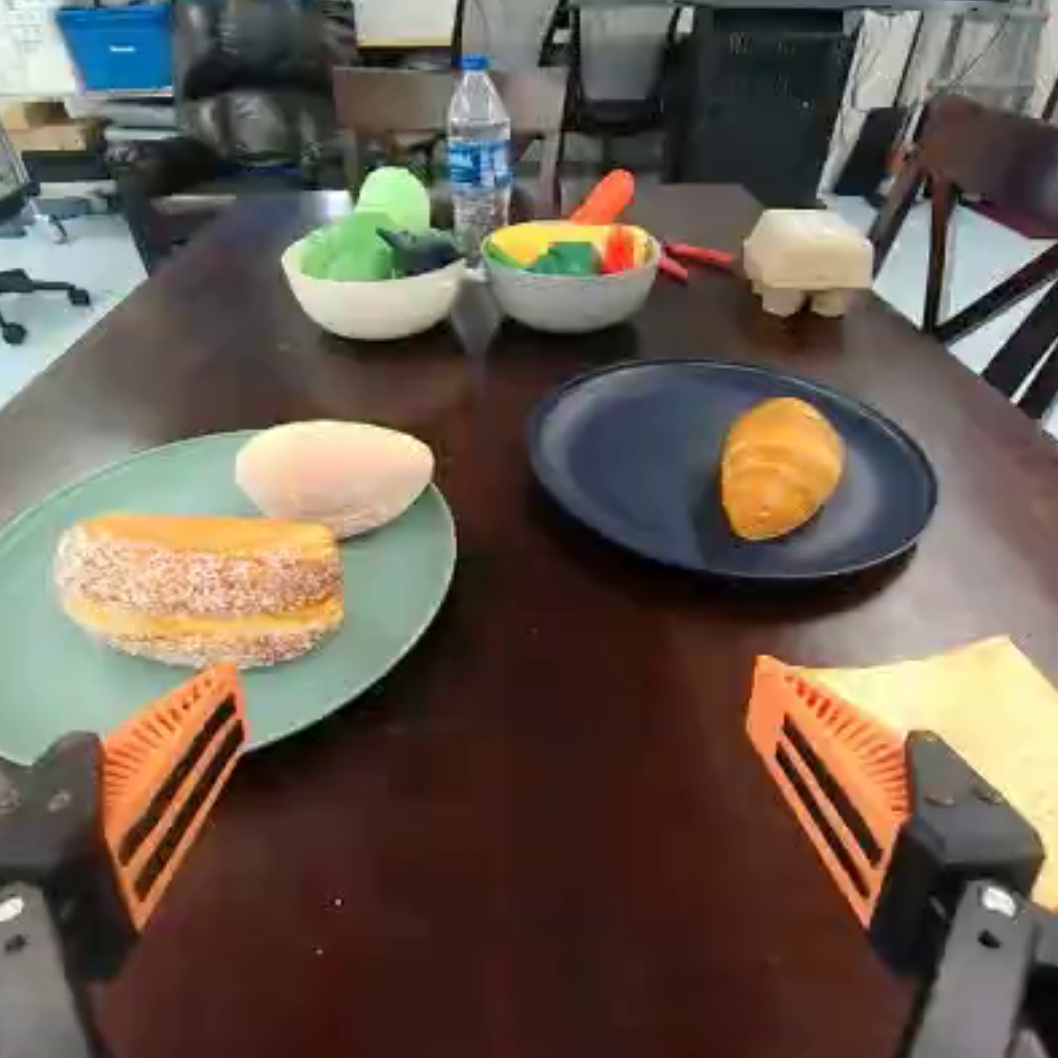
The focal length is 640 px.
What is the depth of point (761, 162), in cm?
276.7
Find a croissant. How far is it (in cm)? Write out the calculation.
Position in the image: (780, 479)
Edge pixels: (720, 468), (841, 468)
Size in pixels = 841 - 720 = 121 px
True size: about 6.9 cm
Depth = focal length * true size / size in pixels = 640 * 6.9 / 121 = 36.5 cm
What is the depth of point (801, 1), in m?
2.456
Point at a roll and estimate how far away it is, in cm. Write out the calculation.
Position in the image: (178, 592)
Edge pixels: (56, 585), (341, 596)
Size in pixels = sqrt((341 - 56)^2 + (596 - 585)^2) = 285 px
True size: about 12.7 cm
Depth = focal length * true size / size in pixels = 640 * 12.7 / 285 = 28.5 cm
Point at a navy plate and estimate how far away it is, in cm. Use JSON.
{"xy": [624, 444], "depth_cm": 44.4}
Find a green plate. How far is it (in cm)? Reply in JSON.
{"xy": [22, 675], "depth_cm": 29.6}
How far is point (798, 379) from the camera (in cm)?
49.4
